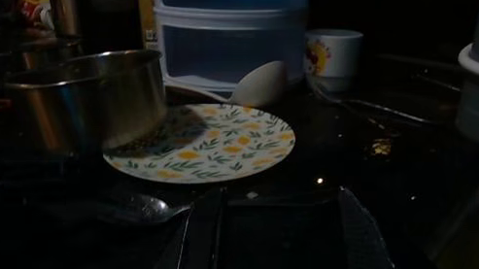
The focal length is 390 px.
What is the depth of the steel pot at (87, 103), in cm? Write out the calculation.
Physical size: about 12.8 cm
Edges: (19, 115), (163, 90)
Apparent size = sqrt((163 - 19)^2 + (115 - 90)^2) = 146 px
Depth = focal length * physical size / apparent size = 390 * 12.8 / 146 = 34.2 cm
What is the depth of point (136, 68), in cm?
35.3
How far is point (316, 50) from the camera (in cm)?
55.4
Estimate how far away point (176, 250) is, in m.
0.08
